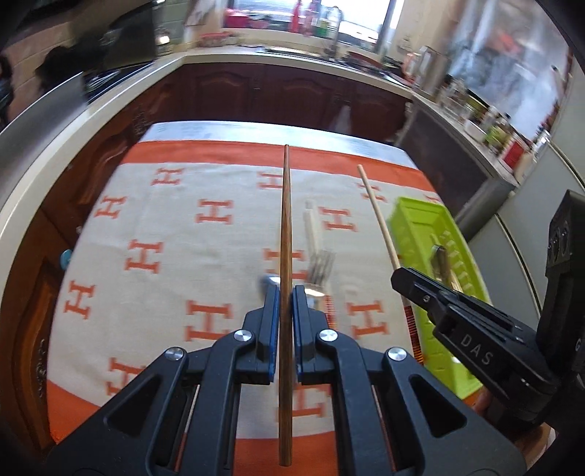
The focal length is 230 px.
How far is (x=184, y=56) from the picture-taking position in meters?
0.635

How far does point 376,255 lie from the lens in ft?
0.963

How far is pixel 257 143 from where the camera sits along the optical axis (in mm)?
415

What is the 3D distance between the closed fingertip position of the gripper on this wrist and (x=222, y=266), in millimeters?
136

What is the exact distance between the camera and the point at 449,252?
30.6 centimetres

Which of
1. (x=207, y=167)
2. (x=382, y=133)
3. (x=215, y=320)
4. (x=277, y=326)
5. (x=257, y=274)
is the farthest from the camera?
(x=382, y=133)

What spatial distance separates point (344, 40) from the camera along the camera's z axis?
1.069 metres

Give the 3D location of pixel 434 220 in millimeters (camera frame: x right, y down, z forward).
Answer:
(271, -16, 348)

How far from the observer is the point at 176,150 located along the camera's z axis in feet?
1.201

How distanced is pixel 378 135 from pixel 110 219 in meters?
1.186

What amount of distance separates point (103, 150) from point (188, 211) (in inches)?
12.27

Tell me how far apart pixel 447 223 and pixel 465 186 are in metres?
0.511

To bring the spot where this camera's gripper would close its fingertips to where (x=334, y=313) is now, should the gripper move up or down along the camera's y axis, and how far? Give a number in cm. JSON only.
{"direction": "down", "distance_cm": 5.8}

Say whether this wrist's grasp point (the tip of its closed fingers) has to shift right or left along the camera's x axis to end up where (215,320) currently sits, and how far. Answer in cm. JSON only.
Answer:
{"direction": "left", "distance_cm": 7.1}

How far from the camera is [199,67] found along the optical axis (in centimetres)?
70.1

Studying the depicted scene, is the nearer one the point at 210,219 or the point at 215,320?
the point at 215,320

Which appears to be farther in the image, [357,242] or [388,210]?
[388,210]

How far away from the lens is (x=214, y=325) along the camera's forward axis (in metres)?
0.202

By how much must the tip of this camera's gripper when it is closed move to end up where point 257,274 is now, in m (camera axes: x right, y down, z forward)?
(-0.033, 0.015, 0.117)

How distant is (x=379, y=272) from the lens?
27.6cm

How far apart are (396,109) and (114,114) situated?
115.7 centimetres

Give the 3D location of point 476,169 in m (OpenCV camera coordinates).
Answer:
(0.675, -0.214, 0.568)

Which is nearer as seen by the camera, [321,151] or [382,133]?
[321,151]

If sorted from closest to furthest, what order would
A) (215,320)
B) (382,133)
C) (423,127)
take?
(215,320) < (423,127) < (382,133)

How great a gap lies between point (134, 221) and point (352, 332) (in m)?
0.309

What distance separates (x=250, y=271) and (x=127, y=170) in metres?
0.294

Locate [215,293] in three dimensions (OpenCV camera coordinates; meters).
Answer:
(-0.076, 0.067, 0.224)
